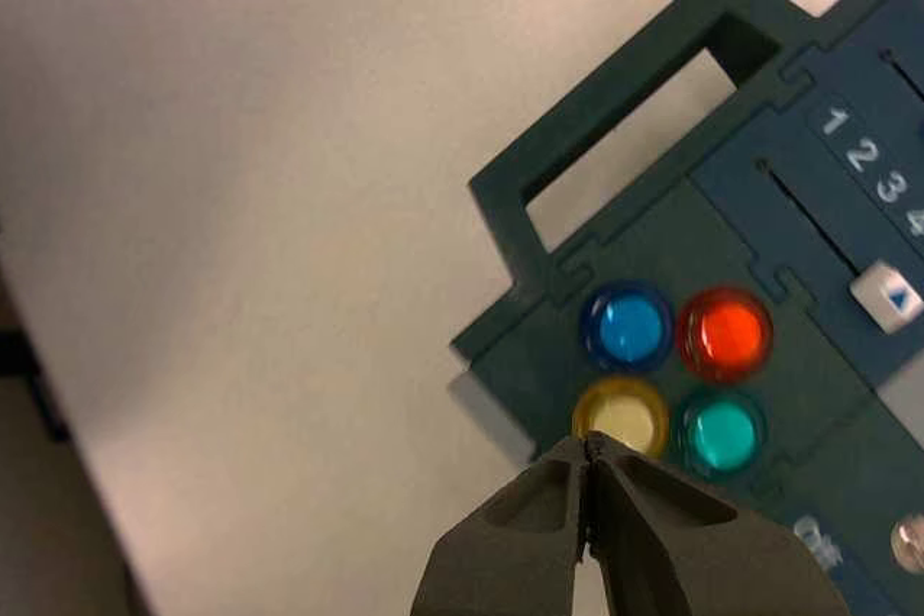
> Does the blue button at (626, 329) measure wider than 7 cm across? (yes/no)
No
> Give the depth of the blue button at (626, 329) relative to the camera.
20.2 cm
